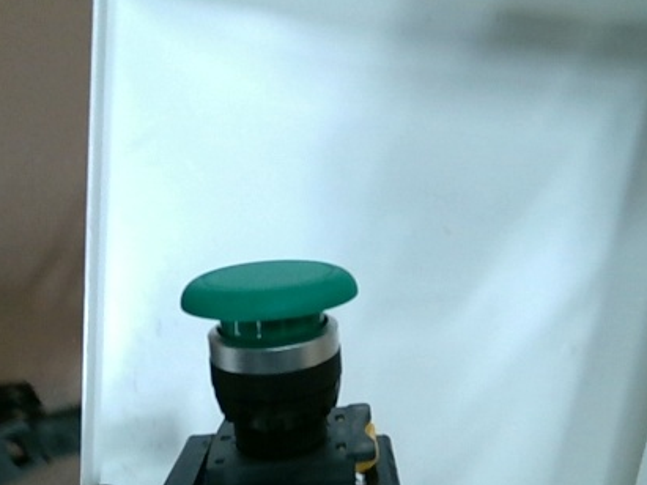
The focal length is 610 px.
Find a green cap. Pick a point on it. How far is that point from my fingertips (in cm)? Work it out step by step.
Where the fingertips would meet: at (287, 465), depth ≈ 16.4 cm
Green cap: at (269, 290), depth ≈ 13.0 cm
Forward = object depth - fingertip depth = 13.0 - 16.4 = -3.4 cm
Right of the fingertips ≈ -0.1 cm
Down from the fingertips ≈ -5.0 cm
Straight-line distance = sqrt(forward^2 + right^2 + down^2) = sqrt((-3.4)^2 + (-0.1)^2 + (-5.0)^2) = 6.0 cm
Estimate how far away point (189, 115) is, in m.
0.227
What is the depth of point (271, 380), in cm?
12.7
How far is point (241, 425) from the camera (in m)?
0.132
